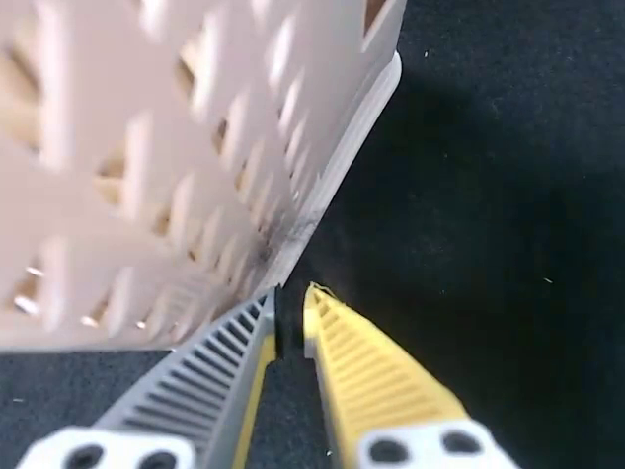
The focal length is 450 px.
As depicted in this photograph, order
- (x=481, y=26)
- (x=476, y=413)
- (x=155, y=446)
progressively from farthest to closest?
(x=481, y=26), (x=476, y=413), (x=155, y=446)

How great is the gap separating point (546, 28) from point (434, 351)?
13.9cm

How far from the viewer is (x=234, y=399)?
9.0 centimetres

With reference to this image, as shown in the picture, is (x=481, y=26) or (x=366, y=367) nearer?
(x=366, y=367)

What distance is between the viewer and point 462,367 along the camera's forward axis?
0.502ft

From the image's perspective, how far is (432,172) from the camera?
0.171 metres

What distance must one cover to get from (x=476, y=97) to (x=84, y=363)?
0.582 ft

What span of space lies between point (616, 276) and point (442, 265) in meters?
0.059

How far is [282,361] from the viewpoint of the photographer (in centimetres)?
15.6

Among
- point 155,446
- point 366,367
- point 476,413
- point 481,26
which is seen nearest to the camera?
point 155,446

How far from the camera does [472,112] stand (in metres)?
0.177

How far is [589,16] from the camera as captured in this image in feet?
0.609

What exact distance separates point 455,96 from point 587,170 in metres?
0.056

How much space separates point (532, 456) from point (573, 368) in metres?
0.031

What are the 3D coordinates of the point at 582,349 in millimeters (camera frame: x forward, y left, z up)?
(153, -90, -38)

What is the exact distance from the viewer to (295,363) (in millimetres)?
155

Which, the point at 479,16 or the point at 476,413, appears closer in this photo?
the point at 476,413

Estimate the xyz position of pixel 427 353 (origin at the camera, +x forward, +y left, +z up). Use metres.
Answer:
(0.154, -0.039, -0.041)

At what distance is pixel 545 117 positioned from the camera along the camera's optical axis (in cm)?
17.5

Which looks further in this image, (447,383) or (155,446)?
(447,383)

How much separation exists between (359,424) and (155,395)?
39 mm

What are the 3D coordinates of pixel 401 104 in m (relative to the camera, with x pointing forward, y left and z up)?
(0.179, -0.035, 0.052)

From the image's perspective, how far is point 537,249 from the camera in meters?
0.162
